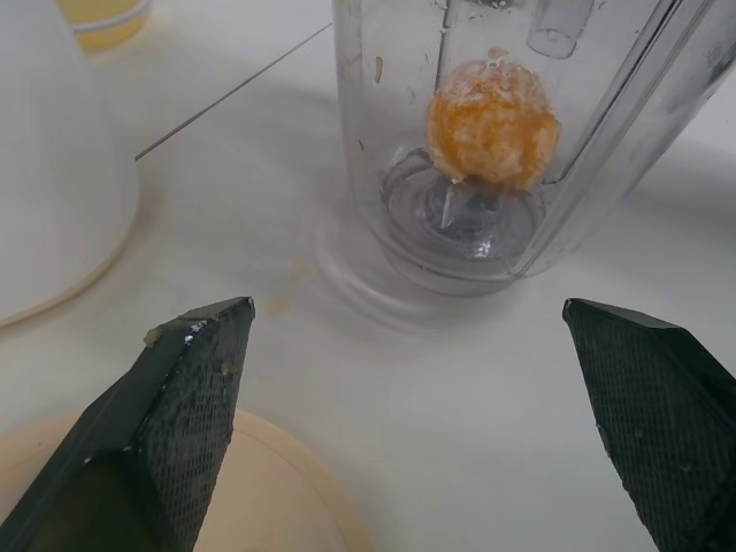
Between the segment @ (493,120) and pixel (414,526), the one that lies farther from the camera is the segment @ (493,120).
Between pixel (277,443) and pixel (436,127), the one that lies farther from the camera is pixel (436,127).
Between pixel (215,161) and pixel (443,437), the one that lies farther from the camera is pixel (215,161).
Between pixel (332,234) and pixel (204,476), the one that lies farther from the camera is pixel (332,234).
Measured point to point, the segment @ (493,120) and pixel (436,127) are 24 millimetres apart.
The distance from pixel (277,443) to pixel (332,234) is 110 millimetres.
